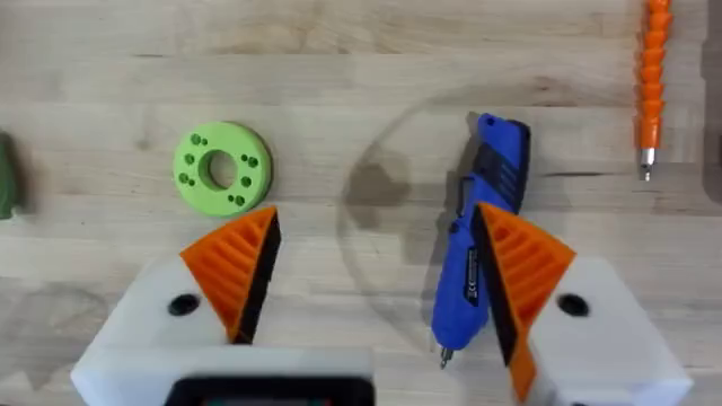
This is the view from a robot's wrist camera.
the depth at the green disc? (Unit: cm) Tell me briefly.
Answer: Close to 37.3cm.
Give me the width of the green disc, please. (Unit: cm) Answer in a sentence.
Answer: It's about 9.1cm across.
